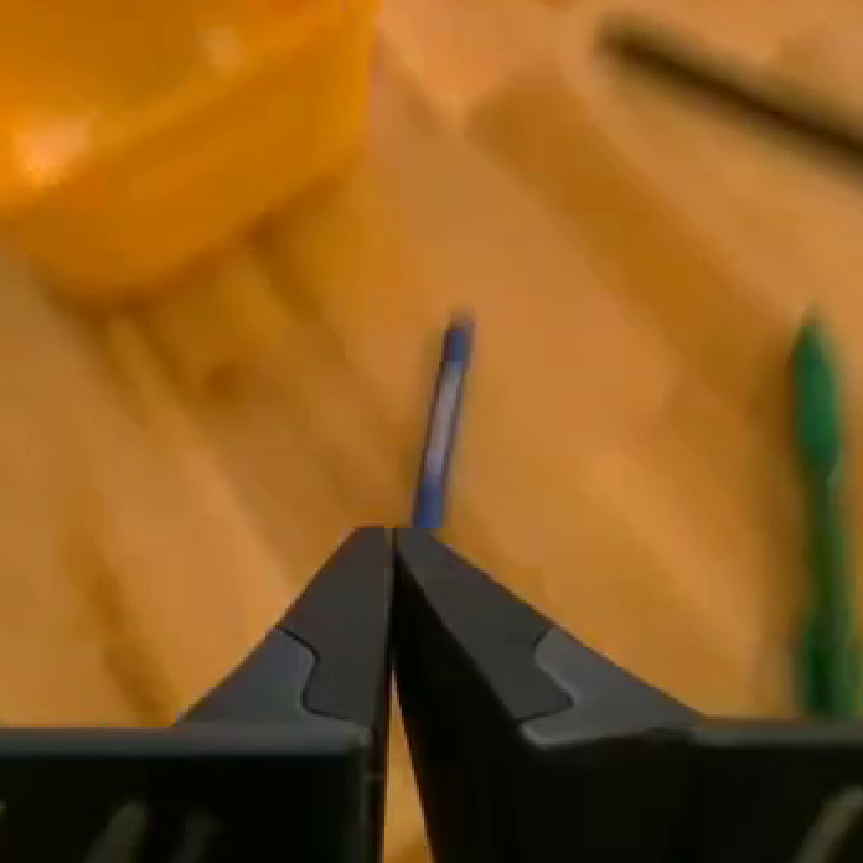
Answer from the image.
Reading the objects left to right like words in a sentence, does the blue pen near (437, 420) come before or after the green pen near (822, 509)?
Before.
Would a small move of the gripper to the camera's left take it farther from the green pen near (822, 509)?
Yes.
